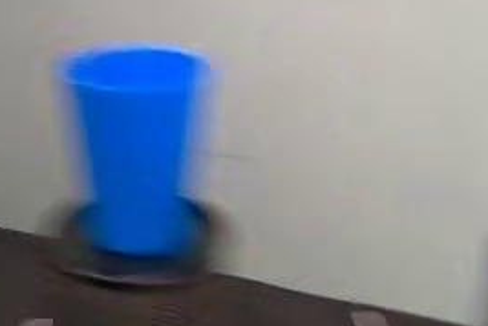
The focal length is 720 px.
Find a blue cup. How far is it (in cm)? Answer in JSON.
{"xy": [134, 94], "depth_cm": 28.3}
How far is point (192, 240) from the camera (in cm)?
32.6
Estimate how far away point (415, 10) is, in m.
0.64
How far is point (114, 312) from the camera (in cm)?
30.2
